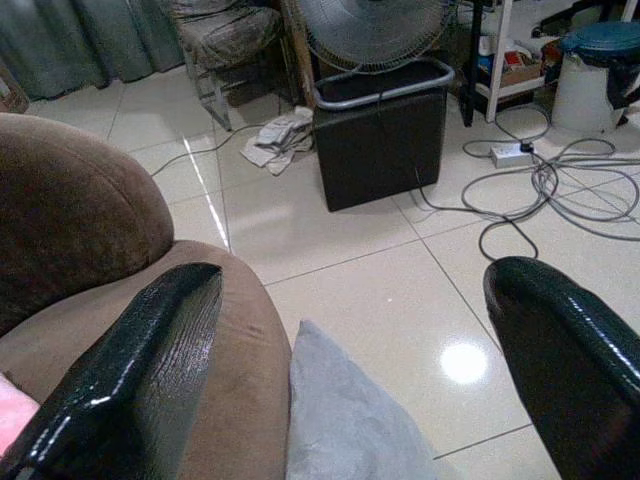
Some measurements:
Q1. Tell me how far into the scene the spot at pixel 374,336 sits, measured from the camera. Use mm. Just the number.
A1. 943

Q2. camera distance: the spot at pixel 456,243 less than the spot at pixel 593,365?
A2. No

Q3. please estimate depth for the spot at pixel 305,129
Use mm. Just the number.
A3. 1501

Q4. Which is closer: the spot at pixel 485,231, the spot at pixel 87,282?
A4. spot at pixel 87,282

